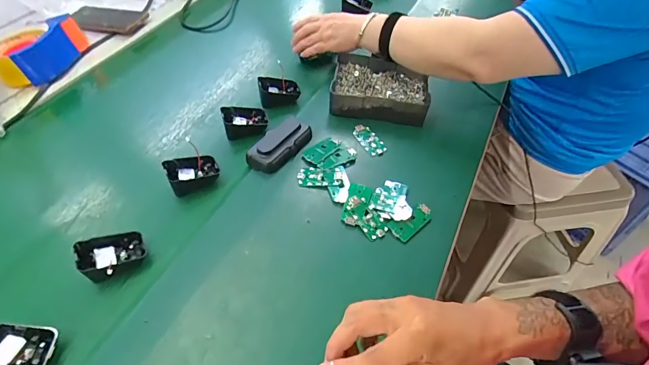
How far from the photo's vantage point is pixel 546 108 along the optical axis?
67.7 centimetres

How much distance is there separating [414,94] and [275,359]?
45.4 cm

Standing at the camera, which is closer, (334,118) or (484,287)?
(334,118)

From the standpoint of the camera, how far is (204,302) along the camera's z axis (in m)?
0.43

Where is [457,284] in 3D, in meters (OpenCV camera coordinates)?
(0.371, 0.284, 1.035)

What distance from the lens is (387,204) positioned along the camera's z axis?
513 millimetres

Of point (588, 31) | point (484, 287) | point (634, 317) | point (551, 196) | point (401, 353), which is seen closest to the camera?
point (401, 353)

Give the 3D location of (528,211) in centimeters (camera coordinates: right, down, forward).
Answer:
(45.6, 6.6, 83.0)

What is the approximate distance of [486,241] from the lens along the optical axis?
1.00 metres

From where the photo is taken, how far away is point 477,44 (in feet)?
1.77

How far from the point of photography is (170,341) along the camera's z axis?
15.88 inches

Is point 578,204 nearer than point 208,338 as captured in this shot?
No

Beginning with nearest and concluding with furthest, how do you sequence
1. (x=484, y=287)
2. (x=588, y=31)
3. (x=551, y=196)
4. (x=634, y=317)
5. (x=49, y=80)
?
1. (x=634, y=317)
2. (x=588, y=31)
3. (x=49, y=80)
4. (x=551, y=196)
5. (x=484, y=287)

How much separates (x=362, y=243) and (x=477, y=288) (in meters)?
0.66

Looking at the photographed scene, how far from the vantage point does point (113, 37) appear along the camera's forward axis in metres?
0.79

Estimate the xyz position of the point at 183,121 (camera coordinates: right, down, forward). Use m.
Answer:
(-0.230, -0.100, 0.638)

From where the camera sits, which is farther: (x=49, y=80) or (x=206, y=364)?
(x=49, y=80)

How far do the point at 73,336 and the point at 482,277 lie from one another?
0.89 meters

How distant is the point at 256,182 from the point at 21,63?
0.48 meters

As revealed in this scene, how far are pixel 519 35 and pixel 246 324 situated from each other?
52.4 centimetres

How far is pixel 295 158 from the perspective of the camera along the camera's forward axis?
1.928 feet

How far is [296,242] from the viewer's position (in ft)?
1.59

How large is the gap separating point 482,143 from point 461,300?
560 millimetres
